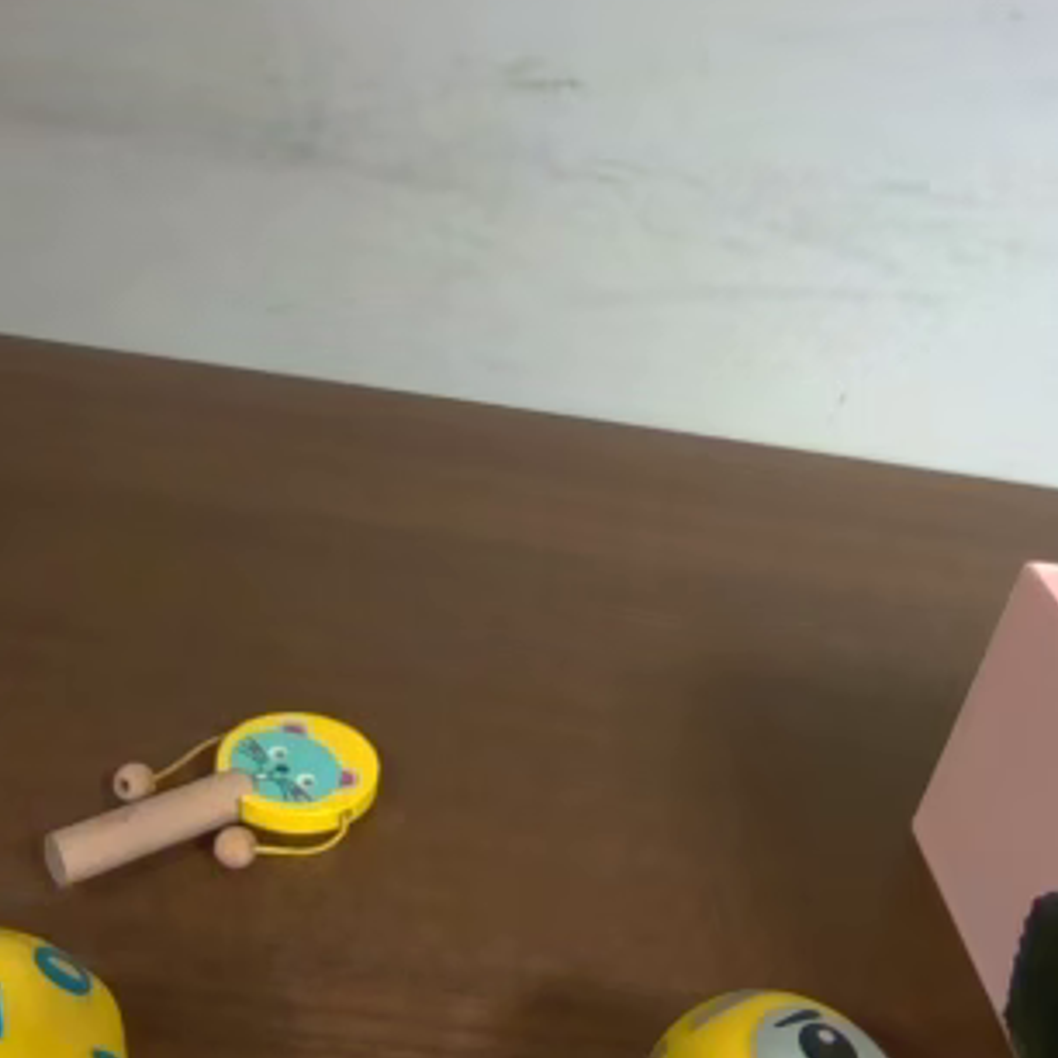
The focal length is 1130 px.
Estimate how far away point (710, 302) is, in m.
0.59
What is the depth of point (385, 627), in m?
0.43
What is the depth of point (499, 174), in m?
0.56
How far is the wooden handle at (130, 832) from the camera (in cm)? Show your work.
Physical size: about 5.7 cm
Opposite edges: (51, 862), (249, 790)
Size in the image = sqrt((249 - 51)^2 + (862 - 790)^2) = 211 px
Distance = focal length * physical size / size in the image = 1130 * 5.7 / 211 = 30.5 cm
